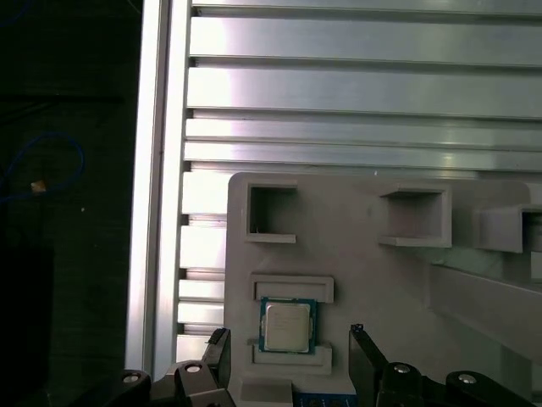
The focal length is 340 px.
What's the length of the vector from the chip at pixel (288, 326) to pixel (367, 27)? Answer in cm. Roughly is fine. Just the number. 23
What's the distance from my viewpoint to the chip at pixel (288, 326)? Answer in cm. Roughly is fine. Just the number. 22
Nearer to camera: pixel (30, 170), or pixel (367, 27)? pixel (367, 27)
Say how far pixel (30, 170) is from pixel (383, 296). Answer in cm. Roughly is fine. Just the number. 127
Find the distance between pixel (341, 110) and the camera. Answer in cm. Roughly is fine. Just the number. 25
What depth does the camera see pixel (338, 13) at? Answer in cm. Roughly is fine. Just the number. 26
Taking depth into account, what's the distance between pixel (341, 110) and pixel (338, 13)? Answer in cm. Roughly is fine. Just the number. 8
